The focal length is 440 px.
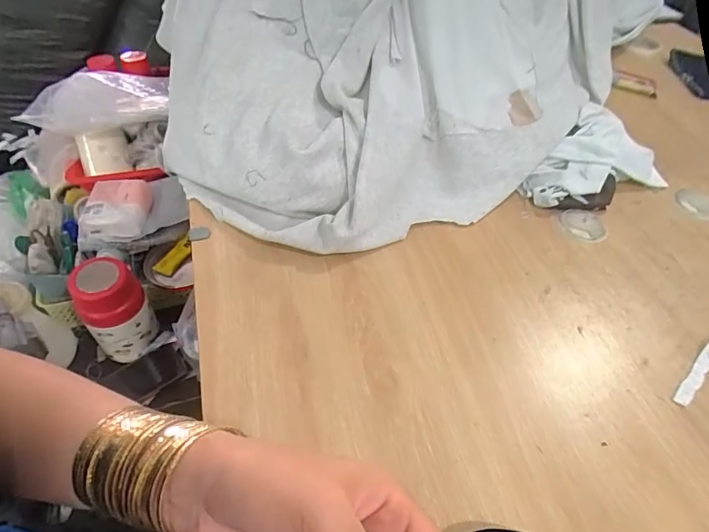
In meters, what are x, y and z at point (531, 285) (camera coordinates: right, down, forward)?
(0.207, 0.023, 0.514)

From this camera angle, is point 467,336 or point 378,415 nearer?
point 378,415

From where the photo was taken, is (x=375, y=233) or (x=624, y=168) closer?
(x=375, y=233)

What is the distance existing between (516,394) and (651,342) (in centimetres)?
17.7

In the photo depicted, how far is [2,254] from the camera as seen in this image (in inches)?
43.19

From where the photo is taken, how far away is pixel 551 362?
45.1 cm

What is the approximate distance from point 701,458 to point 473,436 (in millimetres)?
208

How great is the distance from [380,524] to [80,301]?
0.653 meters

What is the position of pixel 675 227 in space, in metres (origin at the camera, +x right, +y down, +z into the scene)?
(0.438, -0.052, 0.593)

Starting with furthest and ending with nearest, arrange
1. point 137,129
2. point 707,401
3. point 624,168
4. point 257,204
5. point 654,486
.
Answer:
point 137,129 > point 624,168 > point 257,204 > point 707,401 > point 654,486

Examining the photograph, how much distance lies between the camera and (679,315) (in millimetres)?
494

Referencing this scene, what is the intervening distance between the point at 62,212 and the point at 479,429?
85.7cm

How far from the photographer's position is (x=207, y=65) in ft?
2.045

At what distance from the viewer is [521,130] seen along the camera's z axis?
0.617m

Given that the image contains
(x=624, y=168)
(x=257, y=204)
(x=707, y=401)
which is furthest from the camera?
(x=624, y=168)

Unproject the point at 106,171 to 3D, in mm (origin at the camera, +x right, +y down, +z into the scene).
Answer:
(-527, -201, 961)

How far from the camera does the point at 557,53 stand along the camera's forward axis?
0.695 meters

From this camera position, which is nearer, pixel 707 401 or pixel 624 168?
pixel 707 401

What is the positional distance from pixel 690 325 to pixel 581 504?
0.854 feet

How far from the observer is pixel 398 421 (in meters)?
0.402

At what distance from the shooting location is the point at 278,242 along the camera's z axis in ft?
1.715

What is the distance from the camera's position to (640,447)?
39.7 centimetres

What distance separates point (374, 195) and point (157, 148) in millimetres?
611
